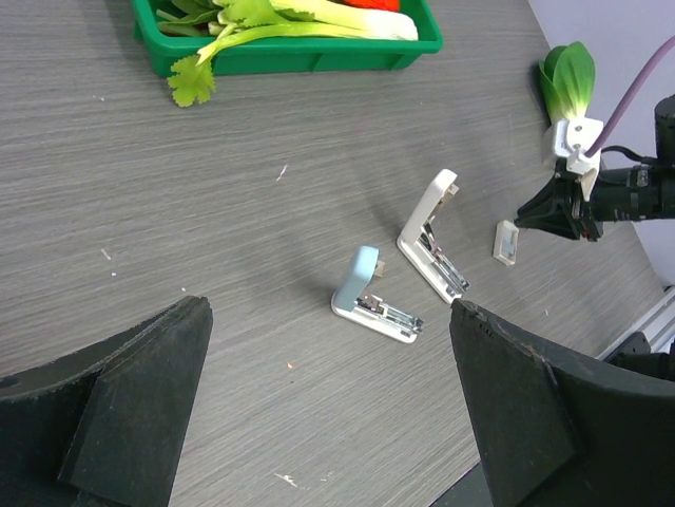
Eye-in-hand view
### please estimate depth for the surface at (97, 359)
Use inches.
3.4 in

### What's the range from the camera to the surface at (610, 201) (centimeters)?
42.3 cm

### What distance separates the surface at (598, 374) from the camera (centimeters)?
7.8 cm

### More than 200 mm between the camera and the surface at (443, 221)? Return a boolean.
true

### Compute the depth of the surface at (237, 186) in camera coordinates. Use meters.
0.408 m

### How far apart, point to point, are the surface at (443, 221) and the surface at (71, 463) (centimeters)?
50.3 cm

